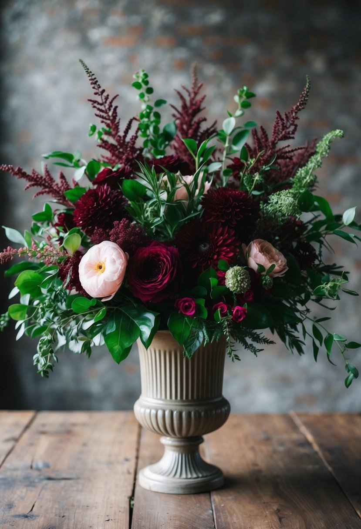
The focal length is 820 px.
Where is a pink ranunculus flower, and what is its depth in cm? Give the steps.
Location: (102, 269)
Edge pixels: (95, 296), (111, 242)
Size in pixels = sqrt((111 - 95)^2 + (296 - 242)^2) = 56 px
True size ≈ 6.9 cm
Depth = focal length * true size / size in pixels = 820 * 6.9 / 56 = 101.0 cm
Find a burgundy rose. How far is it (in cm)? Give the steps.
Location: (154, 272)
Edge pixels: (143, 301), (166, 244)
Size in pixels = sqrt((166 - 143)^2 + (301 - 244)^2) = 61 px
True size ≈ 7.5 cm
Depth = focal length * true size / size in pixels = 820 * 7.5 / 61 = 100.8 cm
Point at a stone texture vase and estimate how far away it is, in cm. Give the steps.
Location: (181, 411)
Edge pixels: (167, 330), (183, 492)
Size in pixels = sqrt((183 - 167)^2 + (492 - 330)^2) = 163 px
True size ≈ 22.0 cm
Depth = focal length * true size / size in pixels = 820 * 22.0 / 163 = 110.7 cm
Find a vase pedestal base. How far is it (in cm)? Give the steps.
Location: (181, 469)
Edge pixels: (140, 470), (219, 469)
Size in pixels = sqrt((219 - 140)^2 + (470 - 469)^2) = 79 px
True size ≈ 10.8 cm
Depth = focal length * true size / size in pixels = 820 * 10.8 / 79 = 112.1 cm
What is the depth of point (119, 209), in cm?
106.4
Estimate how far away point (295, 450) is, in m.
1.292
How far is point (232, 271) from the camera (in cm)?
98.4
